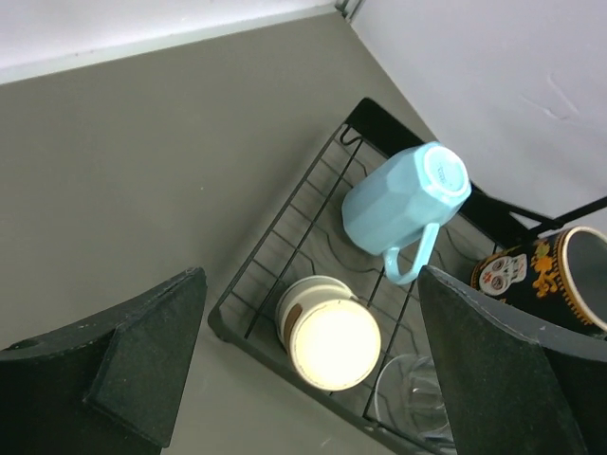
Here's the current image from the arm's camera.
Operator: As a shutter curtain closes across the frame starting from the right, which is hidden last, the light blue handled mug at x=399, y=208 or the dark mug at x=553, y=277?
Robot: The light blue handled mug.
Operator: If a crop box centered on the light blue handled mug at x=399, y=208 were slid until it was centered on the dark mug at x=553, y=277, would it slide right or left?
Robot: Right.
